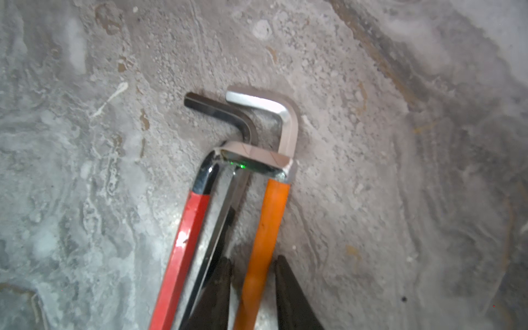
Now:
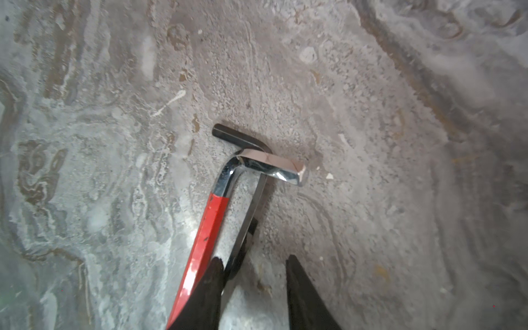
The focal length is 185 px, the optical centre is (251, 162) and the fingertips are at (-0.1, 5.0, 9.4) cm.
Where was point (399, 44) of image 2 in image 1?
[356, 10]
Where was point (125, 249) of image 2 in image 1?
[82, 271]
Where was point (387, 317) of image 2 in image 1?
[361, 293]
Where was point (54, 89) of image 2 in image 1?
out of view
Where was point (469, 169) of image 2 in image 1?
[428, 138]
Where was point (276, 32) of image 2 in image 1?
[224, 4]
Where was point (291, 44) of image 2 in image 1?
[243, 17]
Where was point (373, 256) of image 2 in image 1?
[344, 237]
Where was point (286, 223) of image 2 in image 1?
[256, 217]
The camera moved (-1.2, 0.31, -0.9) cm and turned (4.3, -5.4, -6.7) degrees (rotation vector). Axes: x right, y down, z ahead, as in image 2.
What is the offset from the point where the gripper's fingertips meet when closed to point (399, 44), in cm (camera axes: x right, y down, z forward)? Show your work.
Match in image 1: (356, 10)
Lens distortion: small
With the camera's turn undone = (356, 10) rotated by (-4.3, 5.4, 6.7) degrees = (390, 37)
Shift in x = 390 - 399 = -9 px, too small to triangulate
Depth: about 10.6 cm
Right of the camera: about 8.6 cm
Down from the camera: about -6.3 cm
Offset = (right, down, depth) - fingertips = (8.6, -6.3, 10.6) - (-0.1, 5.0, 9.4) = (8.7, -11.3, 1.2) cm
Between the fingers? no
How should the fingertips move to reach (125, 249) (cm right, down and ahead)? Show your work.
Match in image 1: (82, 271)
Lens distortion: small
With the camera's turn undone = (82, 271) rotated by (-4.3, 5.4, 6.7) degrees = (94, 262)
Shift in x = 94 - 125 = -31 px
Pixels from centre = 94 - 251 = -157 px
Depth = (focal length * move right - pixels from centre * move ahead) / shift = (185 * (-1.2) - (-157) * (-0.9)) / (-31) = (-222 - 141.3) / (-31) = -363.3 / (-31) = 11.7 cm
Right of the camera: about -8.0 cm
Down from the camera: about 5.2 cm
Offset = (right, down, depth) - fingertips = (-8.0, 5.2, 11.7) - (-0.1, 5.0, 9.4) = (-7.9, 0.2, 2.3) cm
Between the fingers? no
